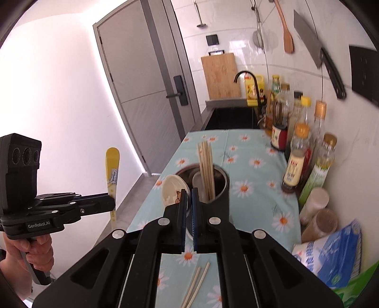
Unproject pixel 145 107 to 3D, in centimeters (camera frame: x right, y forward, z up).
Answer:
(-43.3, 138.5, 51.2)

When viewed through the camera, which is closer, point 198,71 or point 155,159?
point 198,71

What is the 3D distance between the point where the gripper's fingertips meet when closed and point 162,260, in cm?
26.2

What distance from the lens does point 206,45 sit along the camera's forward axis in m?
0.845

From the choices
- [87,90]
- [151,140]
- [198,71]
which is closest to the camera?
[198,71]

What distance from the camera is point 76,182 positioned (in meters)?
1.093

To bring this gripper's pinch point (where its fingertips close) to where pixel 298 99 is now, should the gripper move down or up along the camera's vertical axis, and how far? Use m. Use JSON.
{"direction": "up", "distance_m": 0.209}

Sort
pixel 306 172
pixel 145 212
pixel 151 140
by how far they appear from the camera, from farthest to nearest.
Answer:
pixel 151 140 → pixel 145 212 → pixel 306 172

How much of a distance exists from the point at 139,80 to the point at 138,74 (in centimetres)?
6.0

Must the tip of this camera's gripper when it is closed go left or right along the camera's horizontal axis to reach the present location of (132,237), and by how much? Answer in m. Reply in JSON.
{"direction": "left", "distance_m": 0.034}

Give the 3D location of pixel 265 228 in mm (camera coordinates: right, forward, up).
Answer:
(187, 282, -171)

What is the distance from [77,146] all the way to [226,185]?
1.429 meters

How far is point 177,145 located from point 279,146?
1.181 metres

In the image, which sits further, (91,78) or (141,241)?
(91,78)

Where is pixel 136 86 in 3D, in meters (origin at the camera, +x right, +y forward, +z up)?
(-0.518, 1.262, 0.704)

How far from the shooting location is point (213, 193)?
11.15 inches

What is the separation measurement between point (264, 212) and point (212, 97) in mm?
991

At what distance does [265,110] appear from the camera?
0.789 metres

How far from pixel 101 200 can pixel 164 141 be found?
1.470 meters

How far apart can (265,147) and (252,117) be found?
22.17 inches

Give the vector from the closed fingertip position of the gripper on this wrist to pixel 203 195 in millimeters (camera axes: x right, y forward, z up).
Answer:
(32, 164, -42)

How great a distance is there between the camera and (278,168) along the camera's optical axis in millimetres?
427

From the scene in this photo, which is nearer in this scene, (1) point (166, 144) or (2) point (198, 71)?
(2) point (198, 71)

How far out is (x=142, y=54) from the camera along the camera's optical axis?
3.397ft

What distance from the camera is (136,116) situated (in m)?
1.492

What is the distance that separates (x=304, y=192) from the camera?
0.274m

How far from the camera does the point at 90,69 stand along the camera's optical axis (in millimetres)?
1069
